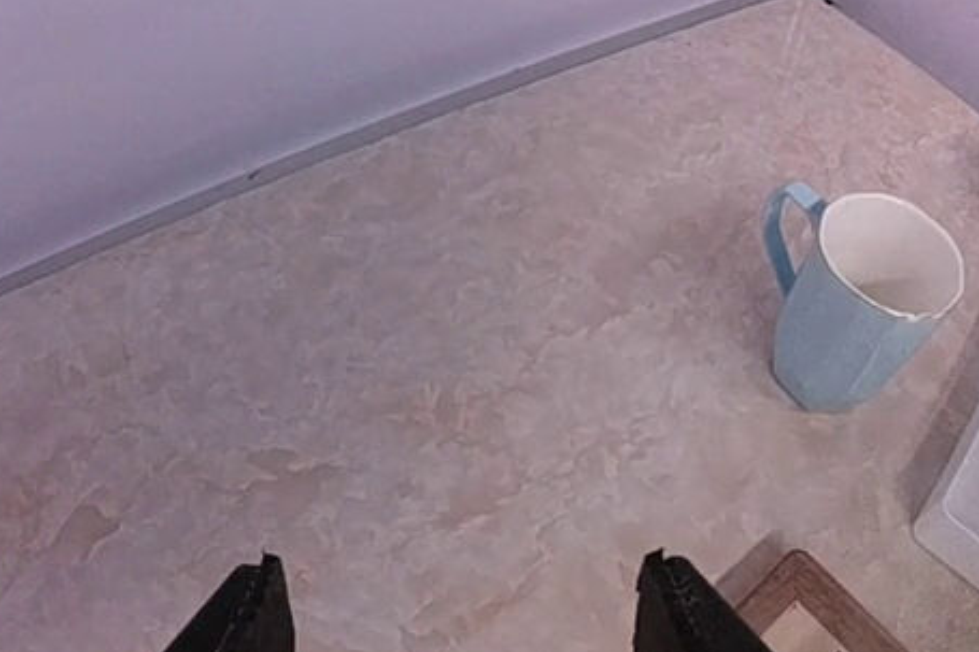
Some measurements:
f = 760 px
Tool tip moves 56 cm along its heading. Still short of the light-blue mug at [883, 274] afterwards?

no

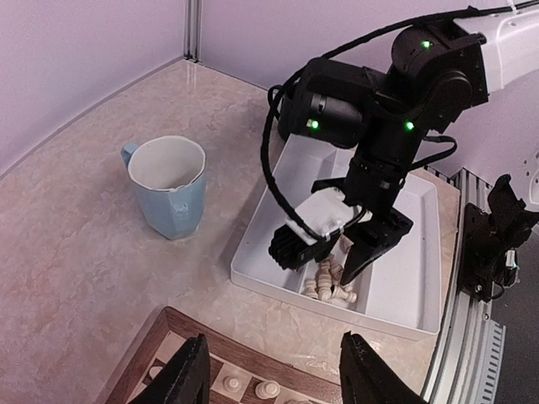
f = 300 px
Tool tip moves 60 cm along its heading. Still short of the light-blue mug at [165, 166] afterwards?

no

